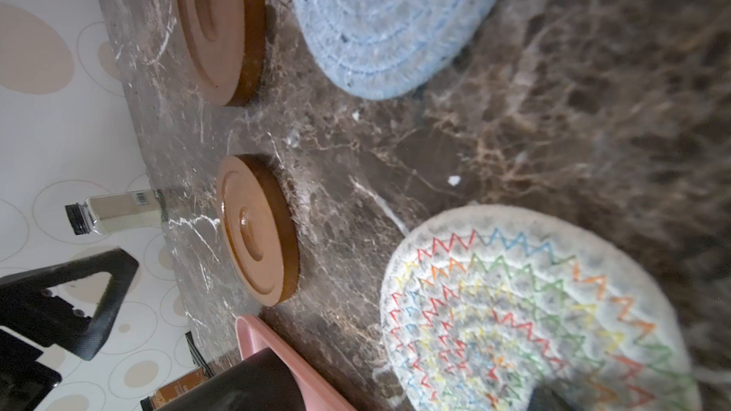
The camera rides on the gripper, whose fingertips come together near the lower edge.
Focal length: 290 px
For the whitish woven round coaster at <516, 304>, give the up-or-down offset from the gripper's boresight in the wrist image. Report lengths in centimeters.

up by 3.1 cm

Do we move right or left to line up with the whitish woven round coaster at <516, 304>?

right

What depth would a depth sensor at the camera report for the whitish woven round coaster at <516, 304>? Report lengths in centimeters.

9.0 cm

